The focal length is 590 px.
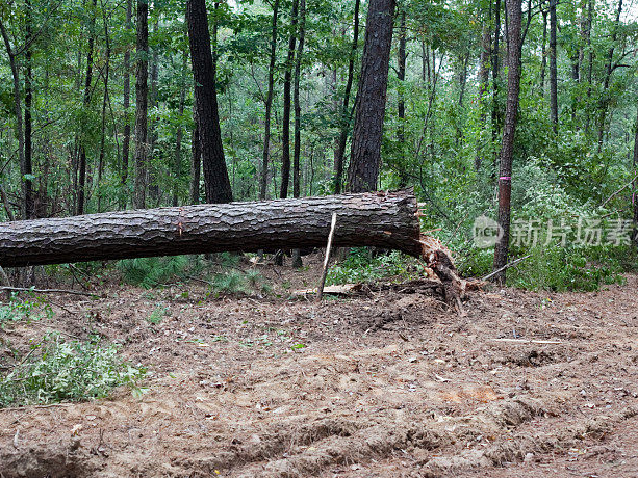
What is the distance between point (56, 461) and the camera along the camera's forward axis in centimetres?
312

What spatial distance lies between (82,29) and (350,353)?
10.6 metres

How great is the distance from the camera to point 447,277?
8.00 metres

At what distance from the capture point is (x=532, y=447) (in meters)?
3.86

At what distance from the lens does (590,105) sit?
1694 centimetres

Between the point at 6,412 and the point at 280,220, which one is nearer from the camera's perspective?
the point at 6,412

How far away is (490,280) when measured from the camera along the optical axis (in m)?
9.44

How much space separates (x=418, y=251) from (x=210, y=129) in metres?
5.56

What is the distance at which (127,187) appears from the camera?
12771 millimetres

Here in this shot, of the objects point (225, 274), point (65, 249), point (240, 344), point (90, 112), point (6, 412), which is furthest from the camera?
point (90, 112)

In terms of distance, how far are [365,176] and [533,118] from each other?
4.01m

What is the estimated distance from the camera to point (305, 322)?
6.99 metres

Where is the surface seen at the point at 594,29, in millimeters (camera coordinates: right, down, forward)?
(11019, -8403, 24240)

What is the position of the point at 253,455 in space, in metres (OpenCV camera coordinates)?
(-0.40, 1.31, 3.57)

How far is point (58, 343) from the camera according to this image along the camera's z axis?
4887mm

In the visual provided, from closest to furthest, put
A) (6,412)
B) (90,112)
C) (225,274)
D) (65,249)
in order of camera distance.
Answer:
(6,412) < (65,249) < (225,274) < (90,112)

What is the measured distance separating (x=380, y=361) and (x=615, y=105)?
58.9ft

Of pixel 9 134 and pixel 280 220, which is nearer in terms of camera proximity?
pixel 280 220

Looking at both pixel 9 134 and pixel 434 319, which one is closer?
pixel 434 319

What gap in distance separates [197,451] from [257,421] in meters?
0.63

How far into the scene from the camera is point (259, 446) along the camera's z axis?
143 inches

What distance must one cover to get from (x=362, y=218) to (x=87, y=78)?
8.91 metres

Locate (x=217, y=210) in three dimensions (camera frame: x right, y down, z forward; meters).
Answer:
(-1.39, -0.39, 7.99)
